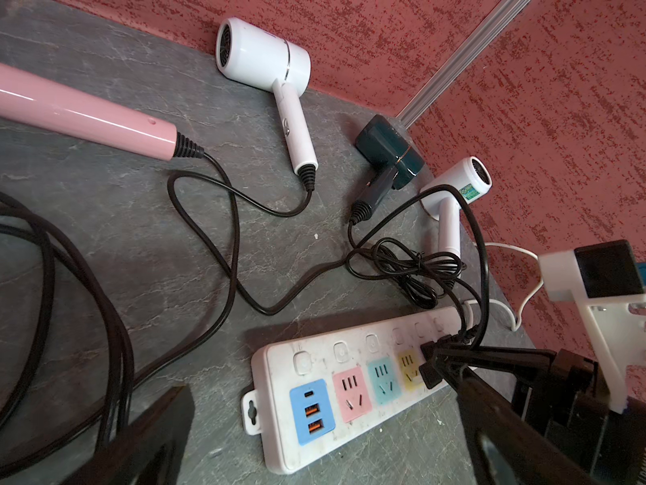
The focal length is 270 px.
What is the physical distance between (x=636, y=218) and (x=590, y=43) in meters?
0.313

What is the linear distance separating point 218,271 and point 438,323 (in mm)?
270

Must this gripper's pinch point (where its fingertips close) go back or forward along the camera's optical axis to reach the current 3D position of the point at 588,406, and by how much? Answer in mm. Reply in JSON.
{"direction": "forward", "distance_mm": 53}

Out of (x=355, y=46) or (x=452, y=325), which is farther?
(x=355, y=46)

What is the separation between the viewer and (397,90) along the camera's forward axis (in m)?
0.663

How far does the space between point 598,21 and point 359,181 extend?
524 millimetres

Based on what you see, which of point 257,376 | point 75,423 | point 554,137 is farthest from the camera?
point 554,137

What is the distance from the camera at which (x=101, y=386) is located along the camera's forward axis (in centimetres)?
16.7

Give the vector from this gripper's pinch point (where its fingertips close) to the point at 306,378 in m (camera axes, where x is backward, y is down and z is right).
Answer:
(-0.117, 0.049, -0.014)

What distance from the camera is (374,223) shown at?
0.424 m

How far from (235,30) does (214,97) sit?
0.077 meters

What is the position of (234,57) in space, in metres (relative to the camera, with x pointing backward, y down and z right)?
(-0.338, -0.215, -0.110)

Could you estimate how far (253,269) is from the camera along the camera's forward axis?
265 millimetres

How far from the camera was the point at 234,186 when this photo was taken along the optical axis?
0.297m

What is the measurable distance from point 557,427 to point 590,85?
626 mm

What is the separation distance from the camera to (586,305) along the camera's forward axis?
167mm

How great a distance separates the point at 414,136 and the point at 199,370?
29.69 inches

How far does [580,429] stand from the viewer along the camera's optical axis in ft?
0.482

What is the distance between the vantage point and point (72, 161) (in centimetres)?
21.5

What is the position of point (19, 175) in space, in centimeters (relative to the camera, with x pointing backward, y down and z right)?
(-19.1, -4.4, -21.2)

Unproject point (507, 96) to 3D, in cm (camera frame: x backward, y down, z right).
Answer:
(-59.8, -30.3, 40.9)

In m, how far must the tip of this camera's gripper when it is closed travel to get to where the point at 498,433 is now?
0.052

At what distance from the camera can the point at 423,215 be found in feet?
1.762

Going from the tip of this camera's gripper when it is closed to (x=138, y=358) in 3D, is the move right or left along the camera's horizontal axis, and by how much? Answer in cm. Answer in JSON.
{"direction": "left", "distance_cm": 12.5}

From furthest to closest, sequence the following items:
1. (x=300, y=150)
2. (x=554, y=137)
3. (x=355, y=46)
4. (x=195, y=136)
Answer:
1. (x=554, y=137)
2. (x=355, y=46)
3. (x=300, y=150)
4. (x=195, y=136)

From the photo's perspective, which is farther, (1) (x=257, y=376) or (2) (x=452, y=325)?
(2) (x=452, y=325)

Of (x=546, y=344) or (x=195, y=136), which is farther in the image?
(x=546, y=344)
